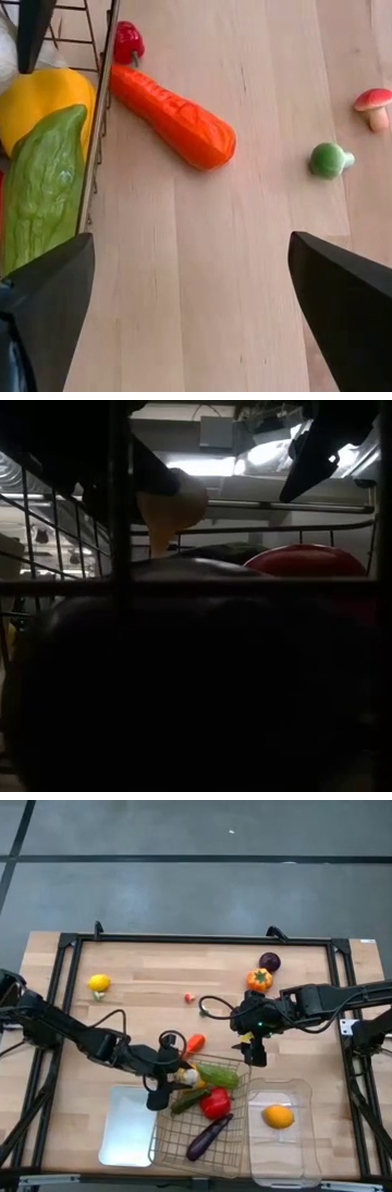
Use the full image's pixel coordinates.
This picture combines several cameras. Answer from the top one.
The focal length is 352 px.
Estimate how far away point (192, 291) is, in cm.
27.7
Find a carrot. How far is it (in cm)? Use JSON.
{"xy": [172, 115], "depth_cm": 27.9}
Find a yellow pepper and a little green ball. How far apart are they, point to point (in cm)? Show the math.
Yellow pepper: at (43, 103), depth ≈ 23.7 cm
Little green ball: at (330, 160), depth ≈ 27.4 cm
Offset across the image ≈ 21.6 cm
Depth offset = 27.4 − 23.7 = 3.7 cm
Distance = √(offset across the image² + depth offset²) = √(21.6² + 3.7²) = 21.9 cm
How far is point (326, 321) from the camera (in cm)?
8.6
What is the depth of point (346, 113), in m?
0.306
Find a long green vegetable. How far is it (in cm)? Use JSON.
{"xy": [43, 186], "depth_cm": 20.7}
